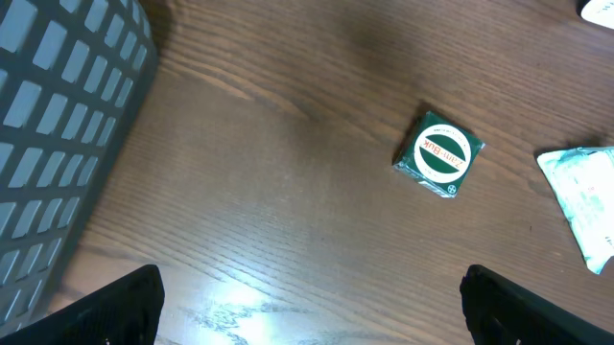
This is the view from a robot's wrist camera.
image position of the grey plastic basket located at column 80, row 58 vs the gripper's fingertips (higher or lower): higher
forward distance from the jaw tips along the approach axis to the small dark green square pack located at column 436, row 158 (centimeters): 20.3
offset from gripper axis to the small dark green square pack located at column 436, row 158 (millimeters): 122 to the right; 46 down
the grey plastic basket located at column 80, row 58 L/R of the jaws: left
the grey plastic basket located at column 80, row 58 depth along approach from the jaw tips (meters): 0.140
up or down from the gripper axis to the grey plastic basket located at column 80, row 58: up
